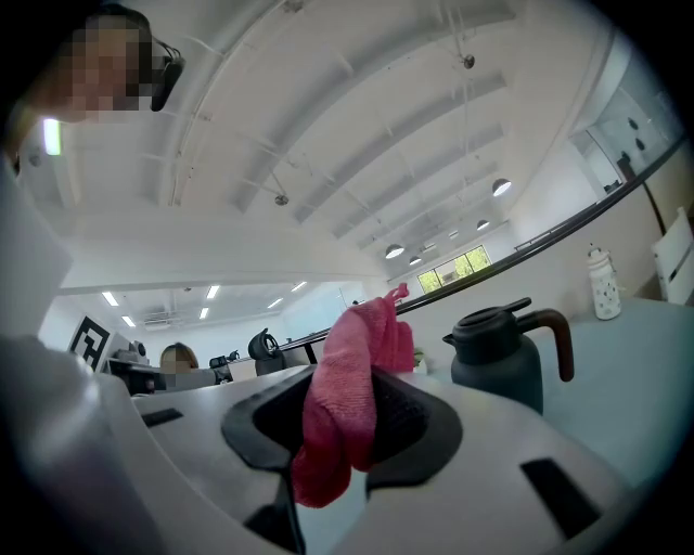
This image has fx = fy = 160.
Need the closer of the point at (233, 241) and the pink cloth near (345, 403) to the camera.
The pink cloth near (345, 403)

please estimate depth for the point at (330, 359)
~0.3 feet

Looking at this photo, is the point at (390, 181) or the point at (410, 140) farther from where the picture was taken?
The point at (390, 181)

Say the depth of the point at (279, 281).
~10.0 feet

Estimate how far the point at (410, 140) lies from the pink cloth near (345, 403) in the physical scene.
~13.2 feet

